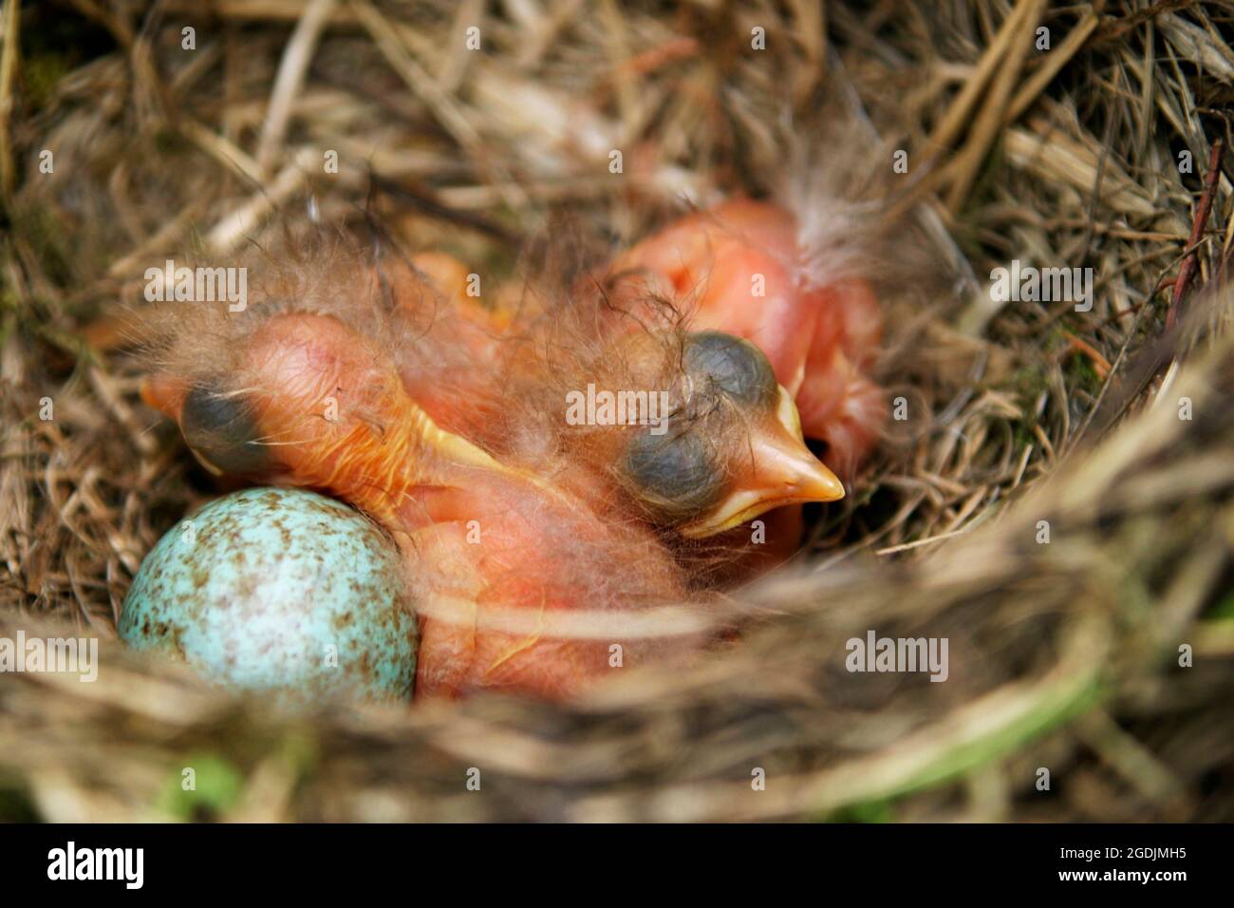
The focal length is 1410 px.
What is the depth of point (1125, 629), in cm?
9.7
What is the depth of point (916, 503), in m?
0.137
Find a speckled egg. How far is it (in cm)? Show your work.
Location: (279, 599)
Endpoints: (139, 572), (415, 627)
Apparent size = sqrt((415 - 139)^2 + (627 - 572)^2) = 281 px
Actual size ≈ 2.3 cm
Distance from the camera = focal length * actual size / apparent size = 1410 * 2.3 / 281 = 11.5 cm
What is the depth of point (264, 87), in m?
0.165
